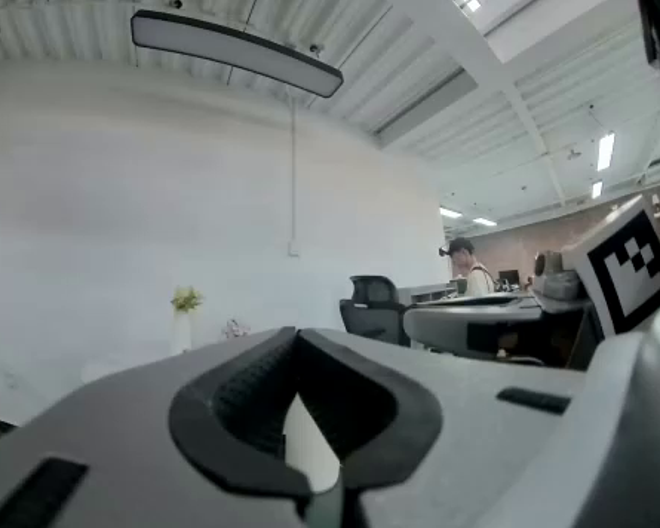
Relative to the camera, the point at <183, 217> sits at a depth of 3.5ft.
Relative to the camera, the point at <484, 209> sits at a depth of 13.6ft.
Relative to the camera, the point at <232, 101> sits at a depth of 4.1ft.
Relative to the camera, the point at <454, 49> sits at a depth of 3.1ft.
Relative to the camera, the point at <132, 125> sits at a depth of 2.9ft.
